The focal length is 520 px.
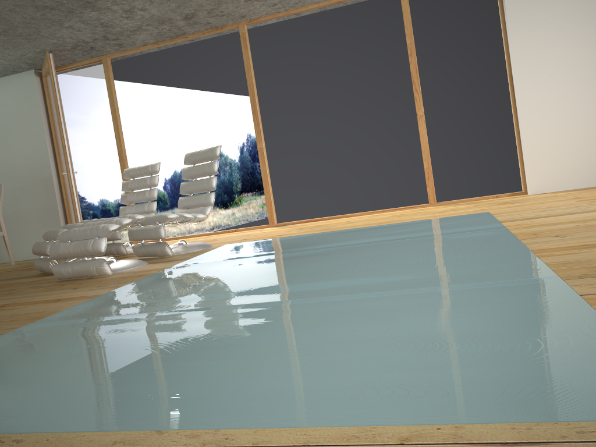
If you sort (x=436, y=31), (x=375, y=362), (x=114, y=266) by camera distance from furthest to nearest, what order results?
(x=436, y=31) > (x=114, y=266) > (x=375, y=362)

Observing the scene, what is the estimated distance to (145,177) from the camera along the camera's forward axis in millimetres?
6595

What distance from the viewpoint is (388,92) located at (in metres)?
5.74

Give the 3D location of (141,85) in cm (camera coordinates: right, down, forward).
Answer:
(-197, -155, 650)

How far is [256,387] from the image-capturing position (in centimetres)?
130

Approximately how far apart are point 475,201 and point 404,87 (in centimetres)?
146

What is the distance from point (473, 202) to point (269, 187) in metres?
2.31

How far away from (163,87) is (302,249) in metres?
3.61

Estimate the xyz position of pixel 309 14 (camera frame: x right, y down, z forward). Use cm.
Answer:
(14, -220, 588)

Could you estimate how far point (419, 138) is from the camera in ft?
18.7

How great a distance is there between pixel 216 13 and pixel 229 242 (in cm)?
253

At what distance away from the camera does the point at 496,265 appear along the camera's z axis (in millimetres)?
2275

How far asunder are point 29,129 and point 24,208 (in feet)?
3.45

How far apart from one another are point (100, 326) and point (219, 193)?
4146mm

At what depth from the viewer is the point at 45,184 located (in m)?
6.81

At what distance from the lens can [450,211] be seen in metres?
4.88

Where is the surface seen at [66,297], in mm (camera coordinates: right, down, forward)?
(-1454, 560, 3243)

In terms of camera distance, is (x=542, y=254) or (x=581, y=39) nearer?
(x=542, y=254)

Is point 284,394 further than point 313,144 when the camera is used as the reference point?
No

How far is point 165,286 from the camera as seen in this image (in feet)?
10.1

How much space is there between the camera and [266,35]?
6029mm

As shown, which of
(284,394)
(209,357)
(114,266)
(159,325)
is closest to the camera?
(284,394)

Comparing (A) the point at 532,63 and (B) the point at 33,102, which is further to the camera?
(B) the point at 33,102
